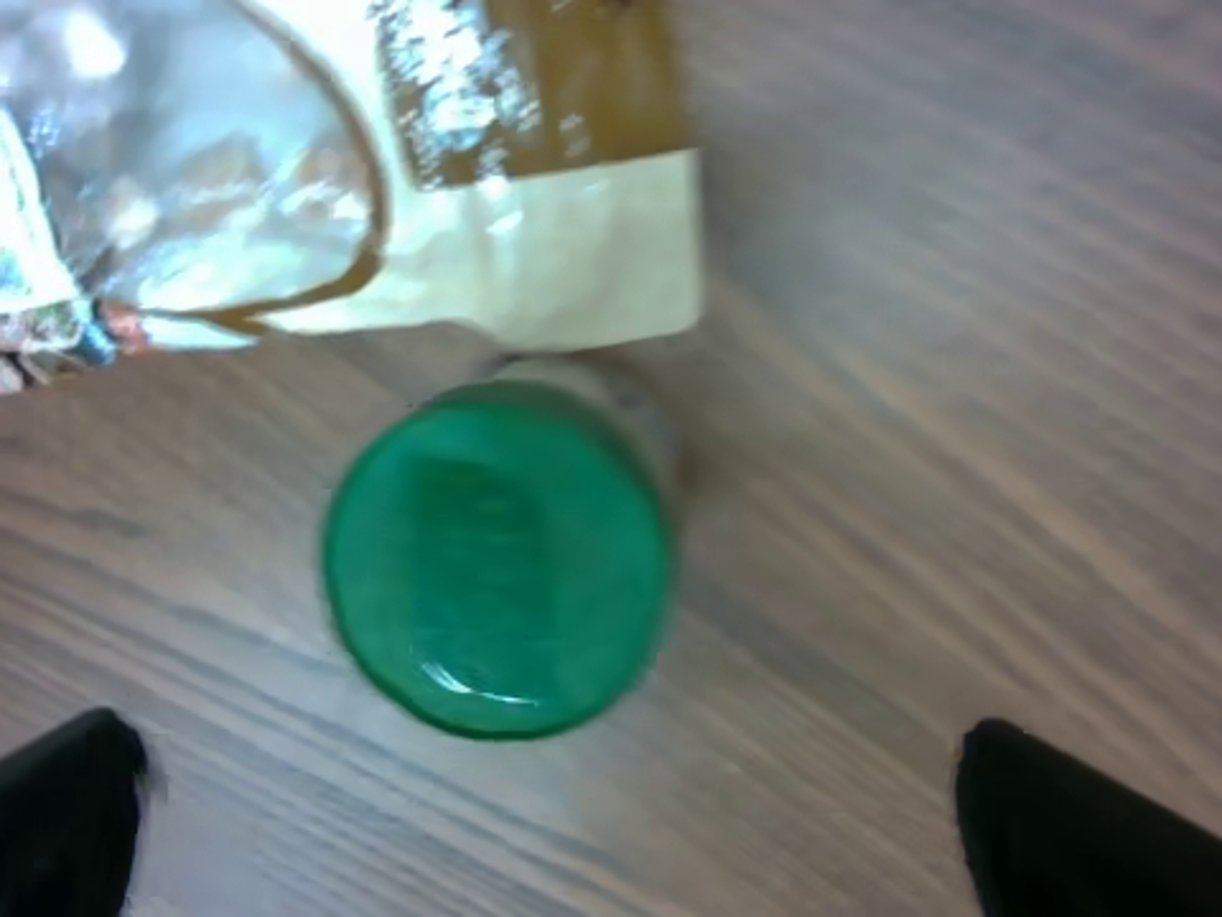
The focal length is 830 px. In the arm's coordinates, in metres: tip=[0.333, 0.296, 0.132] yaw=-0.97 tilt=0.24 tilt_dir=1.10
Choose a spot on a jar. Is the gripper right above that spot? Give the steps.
Jar: pixel (500, 592)
Going straight down, the gripper lands at: (603, 588)
Error right in the image ≈ -0.018 m
Error up in the image ≈ -0.002 m
Image right, in the arm's axes = (cos(yaw), sin(yaw)) = (cos(-0.97), sin(-0.97)) = (0.565, -0.825)
Image up, in the arm's axes = (-sin(yaw), cos(yaw)) = (0.825, 0.565)
Move = error right × image right + error up × image up = -0.018 × (0.565, -0.825) + (-0.002) × (0.825, 0.565) = (-0.012, 0.014) m
Goal = tip + move = (0.333, 0.296) + (-0.012, 0.014) = (0.321, 0.310) m
Length of the move = √((-0.012)² + 0.014²) = 0.018 m
Lined up (within 0.02 m)? 0.018 < 0.02, so yes
